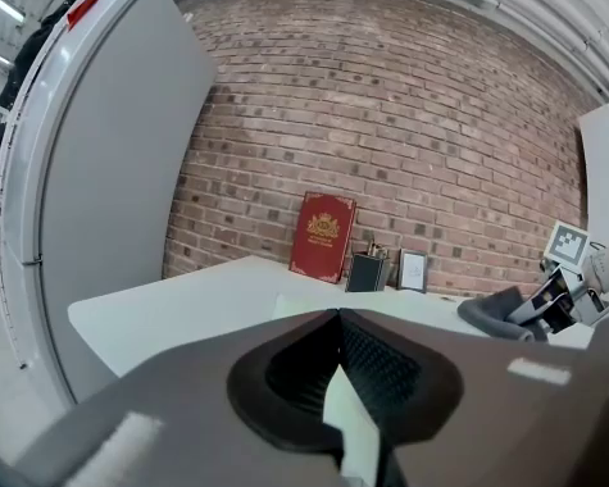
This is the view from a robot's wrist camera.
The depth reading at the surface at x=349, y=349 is 97 millimeters.
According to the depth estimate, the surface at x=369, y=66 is 610 millimeters from the camera.
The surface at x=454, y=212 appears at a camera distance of 613 millimeters.
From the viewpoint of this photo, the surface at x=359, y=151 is 660 millimeters away.
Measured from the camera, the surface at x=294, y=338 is 80 millimeters away.
